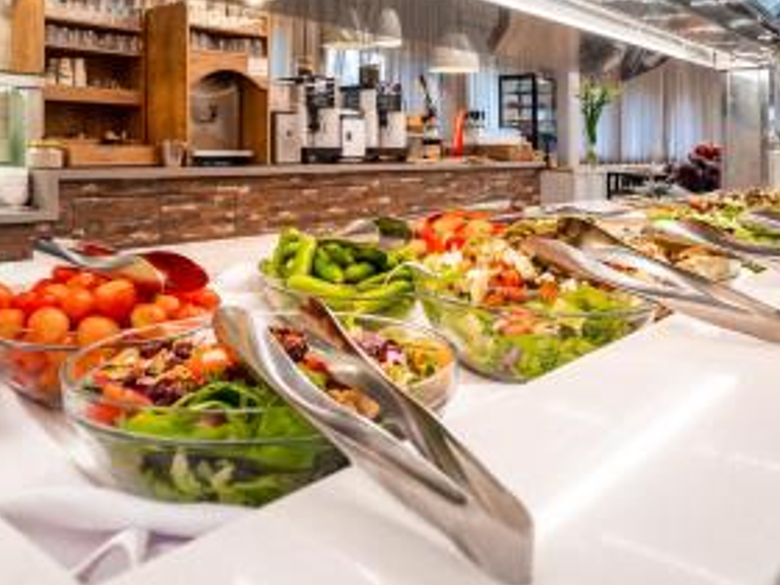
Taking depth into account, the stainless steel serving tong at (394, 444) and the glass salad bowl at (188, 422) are 164mm apart.
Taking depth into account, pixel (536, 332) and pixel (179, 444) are 436mm apart.
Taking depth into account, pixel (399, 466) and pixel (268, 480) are 120mm apart.
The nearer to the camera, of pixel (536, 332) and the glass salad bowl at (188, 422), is the glass salad bowl at (188, 422).
